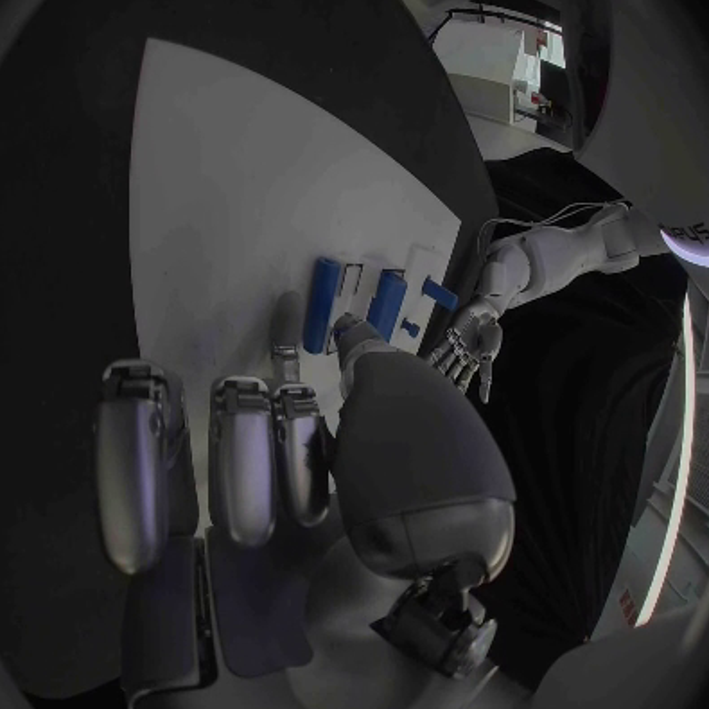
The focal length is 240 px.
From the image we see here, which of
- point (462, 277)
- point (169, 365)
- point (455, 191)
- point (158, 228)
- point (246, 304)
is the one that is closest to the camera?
point (158, 228)

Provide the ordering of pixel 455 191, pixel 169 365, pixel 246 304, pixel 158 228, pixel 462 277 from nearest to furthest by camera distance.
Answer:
pixel 158 228 < pixel 169 365 < pixel 246 304 < pixel 455 191 < pixel 462 277

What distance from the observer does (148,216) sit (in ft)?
0.209

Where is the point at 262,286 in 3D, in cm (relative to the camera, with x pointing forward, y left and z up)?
(12.2, 4.9, 3.0)

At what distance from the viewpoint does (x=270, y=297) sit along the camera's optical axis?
12.9cm

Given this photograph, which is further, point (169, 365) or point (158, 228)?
point (169, 365)

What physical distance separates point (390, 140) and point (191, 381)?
185mm

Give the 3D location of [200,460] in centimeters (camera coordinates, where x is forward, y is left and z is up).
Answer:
(13.0, 9.8, -5.5)

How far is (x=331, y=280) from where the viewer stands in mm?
141

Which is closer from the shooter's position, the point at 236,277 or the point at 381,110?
the point at 236,277

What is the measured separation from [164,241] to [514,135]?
182.7cm

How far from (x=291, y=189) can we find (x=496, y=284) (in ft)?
1.389

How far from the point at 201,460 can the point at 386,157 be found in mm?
214

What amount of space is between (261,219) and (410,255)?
0.174 m

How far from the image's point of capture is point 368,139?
13.8 centimetres

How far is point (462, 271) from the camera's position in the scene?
1.520ft

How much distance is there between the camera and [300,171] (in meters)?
0.111

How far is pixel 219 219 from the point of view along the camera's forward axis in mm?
89

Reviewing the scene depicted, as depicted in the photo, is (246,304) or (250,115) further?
(246,304)

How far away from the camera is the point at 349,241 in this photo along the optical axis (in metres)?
0.162

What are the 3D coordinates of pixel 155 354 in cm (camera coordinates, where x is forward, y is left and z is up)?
(8.7, 9.0, 0.0)

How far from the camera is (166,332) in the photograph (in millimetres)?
88

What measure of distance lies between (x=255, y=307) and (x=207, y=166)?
65 mm
